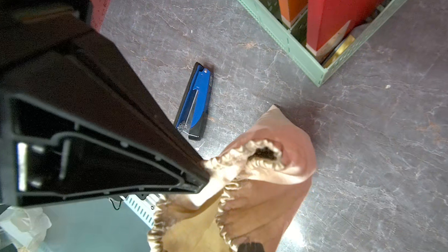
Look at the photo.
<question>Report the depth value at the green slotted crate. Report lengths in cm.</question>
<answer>31.0</answer>
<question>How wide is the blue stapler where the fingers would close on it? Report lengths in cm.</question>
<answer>5.6</answer>
